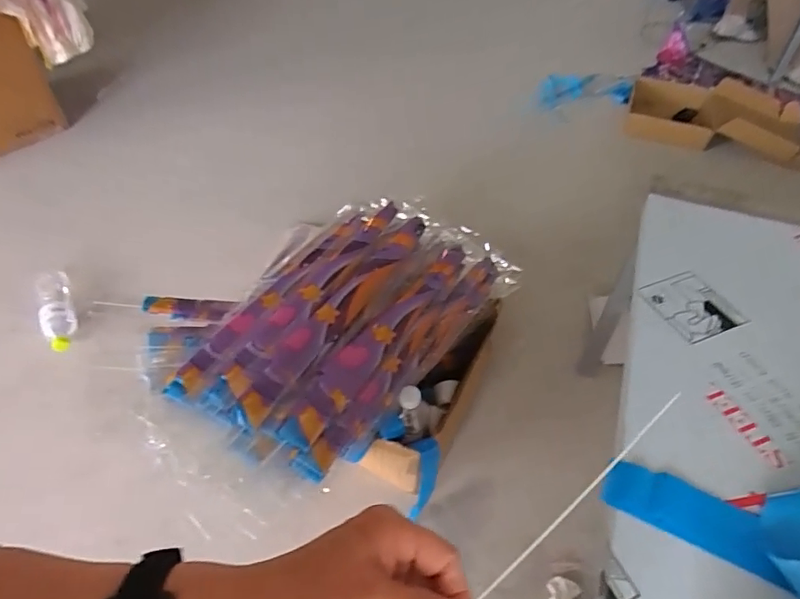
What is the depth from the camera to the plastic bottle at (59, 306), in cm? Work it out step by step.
Edges: (47, 272), (64, 351)
Real size across the view ≈ 17.9 cm
Size in the image = √((64 − 47)² + (351 − 272)²) = 81 px
Focal length ≈ 510 px
Distance from the camera = focal length × real size / size in the image = 510 × 17.9 / 81 = 112.7 cm
